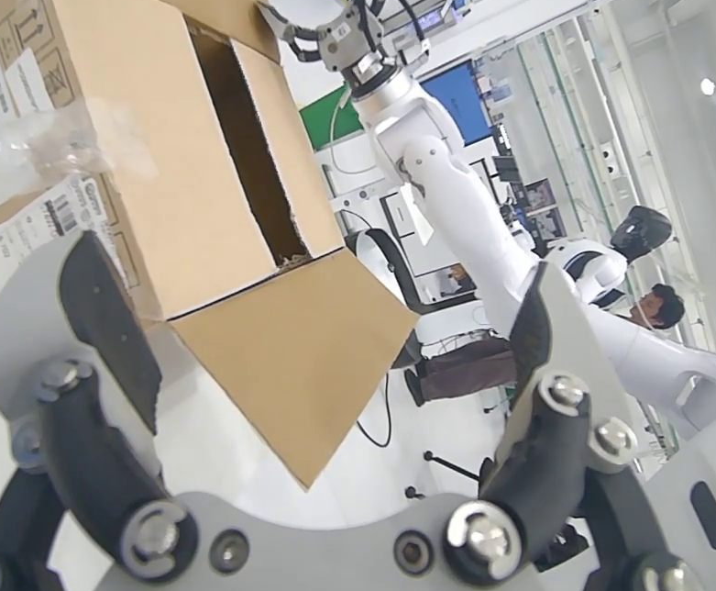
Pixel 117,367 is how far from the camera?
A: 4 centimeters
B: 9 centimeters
B
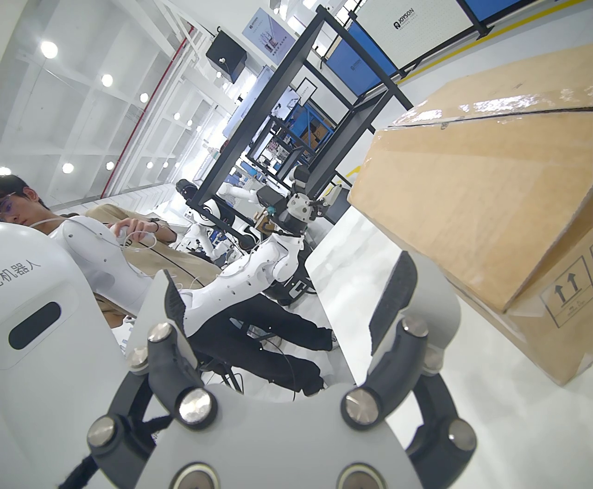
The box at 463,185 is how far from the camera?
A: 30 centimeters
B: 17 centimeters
B
